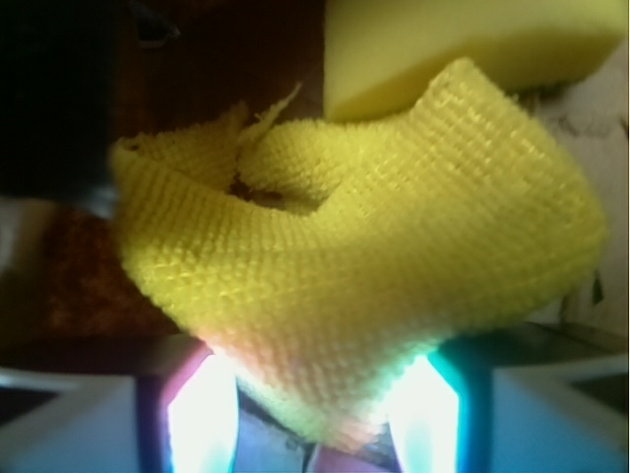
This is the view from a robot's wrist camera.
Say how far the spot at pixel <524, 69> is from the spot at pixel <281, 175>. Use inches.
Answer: Estimated: 2.2 in.
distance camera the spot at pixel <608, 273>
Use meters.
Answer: I'd say 0.071 m.
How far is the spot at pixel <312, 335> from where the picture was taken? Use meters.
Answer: The spot at pixel <312, 335> sits about 0.062 m away.
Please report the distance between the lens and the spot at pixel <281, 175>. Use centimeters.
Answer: Maybe 7.9 cm.
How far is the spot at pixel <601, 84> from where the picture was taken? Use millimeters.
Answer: Looks like 67 mm.
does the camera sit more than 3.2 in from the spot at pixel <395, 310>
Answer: No.
